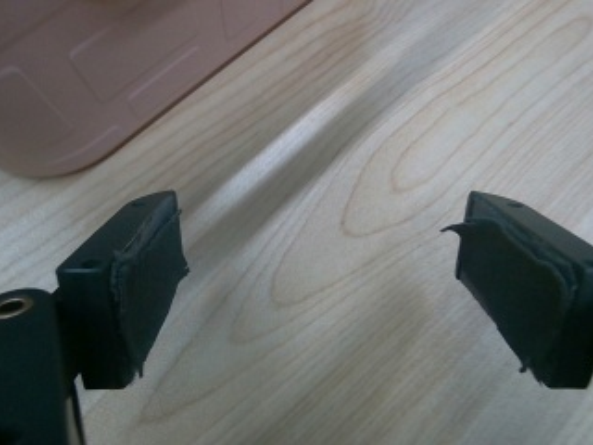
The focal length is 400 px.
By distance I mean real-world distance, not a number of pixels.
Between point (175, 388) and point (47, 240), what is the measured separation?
6.0 centimetres

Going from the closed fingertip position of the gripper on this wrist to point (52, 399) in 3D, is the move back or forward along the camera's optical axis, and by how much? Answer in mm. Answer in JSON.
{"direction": "back", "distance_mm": 62}

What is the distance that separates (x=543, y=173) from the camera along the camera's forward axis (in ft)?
0.428

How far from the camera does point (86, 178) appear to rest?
12.8 centimetres

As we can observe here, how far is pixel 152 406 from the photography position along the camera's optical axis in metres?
0.107

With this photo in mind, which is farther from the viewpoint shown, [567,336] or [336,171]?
[336,171]

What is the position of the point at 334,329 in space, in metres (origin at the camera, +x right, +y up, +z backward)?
(0.011, -0.030, -0.114)

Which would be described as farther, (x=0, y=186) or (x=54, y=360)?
(x=0, y=186)

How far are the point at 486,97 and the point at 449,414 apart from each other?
0.103 meters

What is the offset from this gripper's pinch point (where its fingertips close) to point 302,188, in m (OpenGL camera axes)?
(-0.007, 0.013, -0.016)

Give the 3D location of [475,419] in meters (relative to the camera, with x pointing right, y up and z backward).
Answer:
(0.048, -0.053, -0.107)

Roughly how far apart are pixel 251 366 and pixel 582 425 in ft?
0.296

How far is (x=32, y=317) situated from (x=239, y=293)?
5.9 cm

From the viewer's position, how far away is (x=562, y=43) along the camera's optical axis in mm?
147

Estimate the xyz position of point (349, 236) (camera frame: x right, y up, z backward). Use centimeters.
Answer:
(1.6, -0.4, -12.3)

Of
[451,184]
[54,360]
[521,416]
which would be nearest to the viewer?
[54,360]

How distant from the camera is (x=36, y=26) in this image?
0.264ft

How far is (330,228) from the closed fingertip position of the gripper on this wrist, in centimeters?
1.2

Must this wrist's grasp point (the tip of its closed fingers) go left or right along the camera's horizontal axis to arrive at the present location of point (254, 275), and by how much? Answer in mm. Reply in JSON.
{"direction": "left", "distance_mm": 21}

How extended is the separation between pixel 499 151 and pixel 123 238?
4.64 inches

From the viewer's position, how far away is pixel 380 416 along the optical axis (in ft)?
0.351

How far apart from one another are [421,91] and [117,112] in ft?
0.326

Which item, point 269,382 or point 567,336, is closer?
point 567,336

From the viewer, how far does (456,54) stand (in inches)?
5.70

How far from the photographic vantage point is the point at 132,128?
127 mm

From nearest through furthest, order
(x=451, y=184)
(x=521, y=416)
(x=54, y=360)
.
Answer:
(x=54, y=360) < (x=521, y=416) < (x=451, y=184)

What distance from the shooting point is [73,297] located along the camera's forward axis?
0.224ft
